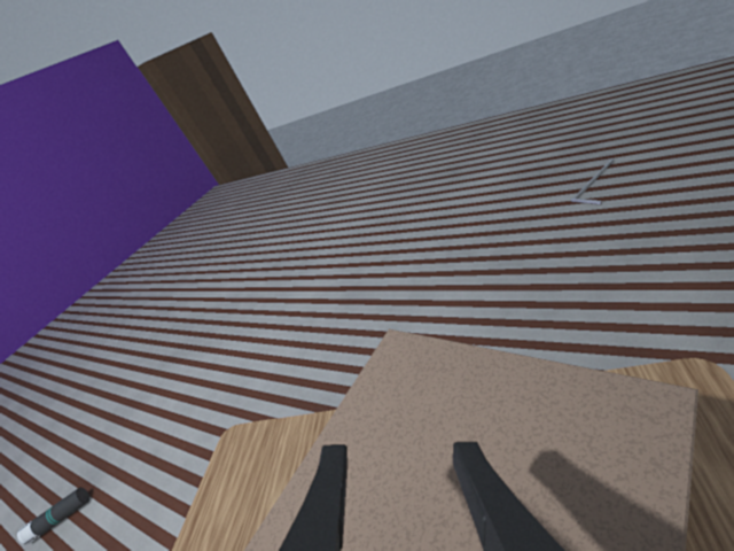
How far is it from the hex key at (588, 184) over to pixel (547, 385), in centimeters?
approx. 28.0cm
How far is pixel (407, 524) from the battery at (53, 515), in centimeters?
approx. 32.9cm
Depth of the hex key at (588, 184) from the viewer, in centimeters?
approx. 37.6cm
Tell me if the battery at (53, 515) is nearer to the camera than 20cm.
no
